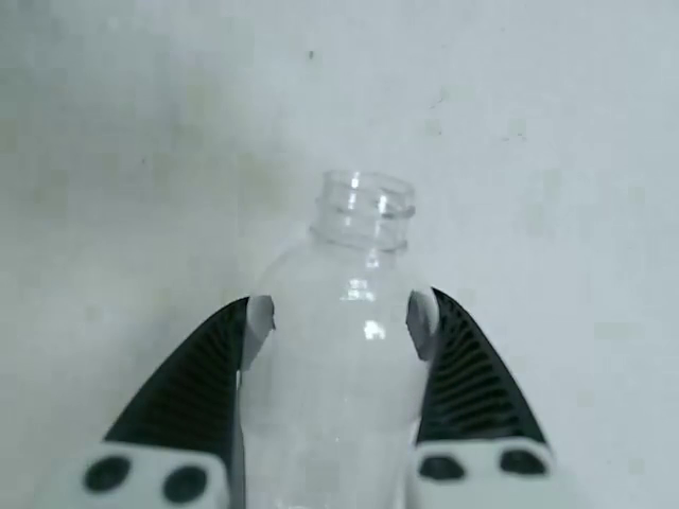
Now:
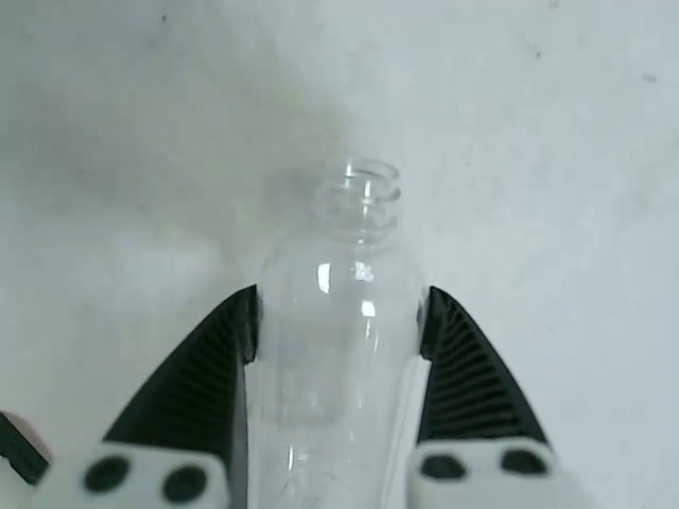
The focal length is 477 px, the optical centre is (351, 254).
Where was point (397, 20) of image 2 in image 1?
[332, 129]
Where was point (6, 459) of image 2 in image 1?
out of view
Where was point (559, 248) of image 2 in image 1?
[487, 273]
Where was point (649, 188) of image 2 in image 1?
[540, 216]
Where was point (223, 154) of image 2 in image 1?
[213, 247]
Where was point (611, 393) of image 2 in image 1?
[556, 382]
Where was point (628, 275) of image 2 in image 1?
[542, 284]
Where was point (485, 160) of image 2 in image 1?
[417, 217]
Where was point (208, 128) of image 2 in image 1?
[198, 230]
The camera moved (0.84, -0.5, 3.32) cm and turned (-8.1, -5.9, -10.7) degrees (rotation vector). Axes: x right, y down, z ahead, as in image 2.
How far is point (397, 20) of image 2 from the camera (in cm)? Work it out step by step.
In image 1: (332, 129)
Lens distortion: small
Without the rotation = (332, 129) rotated by (8.1, 5.9, 10.7) degrees = (413, 57)
Disparity in y = 57 - 20 = 37 px
Pixels from centre = 57 - 254 = -197 px
Depth = (focal length * move down - pixels from centre * move ahead) / disparity = (477 * (-0.5) - (-197) * 3.32) / 37 = (-238.5 - (-654.04)) / 37 = 415.54 / 37 = 11.2 cm
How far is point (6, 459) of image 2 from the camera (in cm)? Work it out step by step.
In image 1: out of view, so can't triangulate
Estimated depth ≈ 17.5 cm
